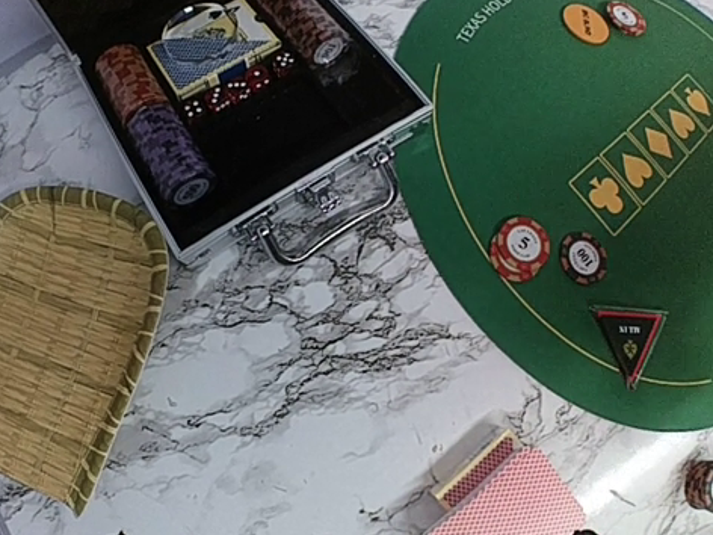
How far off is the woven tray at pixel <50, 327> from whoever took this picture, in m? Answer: 0.318
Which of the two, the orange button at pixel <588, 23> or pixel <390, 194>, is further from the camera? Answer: orange button at pixel <588, 23>
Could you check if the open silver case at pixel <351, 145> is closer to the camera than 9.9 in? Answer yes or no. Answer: no
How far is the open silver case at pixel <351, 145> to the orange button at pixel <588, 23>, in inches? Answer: 11.4
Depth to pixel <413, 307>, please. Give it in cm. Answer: 34.3
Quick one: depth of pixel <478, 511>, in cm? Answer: 27.5
